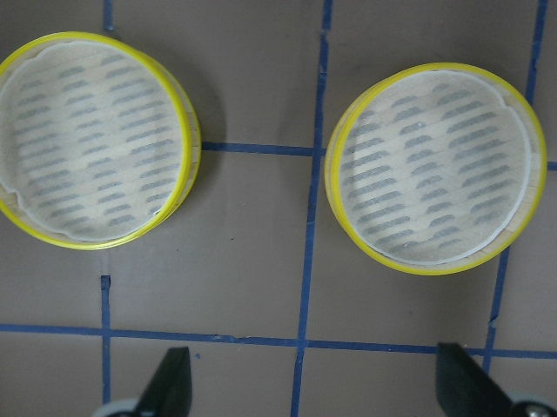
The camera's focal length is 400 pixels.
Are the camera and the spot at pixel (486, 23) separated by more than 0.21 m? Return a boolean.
True
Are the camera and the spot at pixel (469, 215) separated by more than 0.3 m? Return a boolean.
True
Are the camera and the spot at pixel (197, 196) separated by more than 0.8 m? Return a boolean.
False
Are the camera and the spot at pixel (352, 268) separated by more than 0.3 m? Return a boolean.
True
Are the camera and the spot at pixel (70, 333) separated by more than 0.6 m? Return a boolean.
False
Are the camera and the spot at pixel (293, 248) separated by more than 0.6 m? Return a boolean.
False
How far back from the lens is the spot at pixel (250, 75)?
About 0.453 m.
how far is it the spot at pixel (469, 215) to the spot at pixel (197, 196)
About 0.310 m.
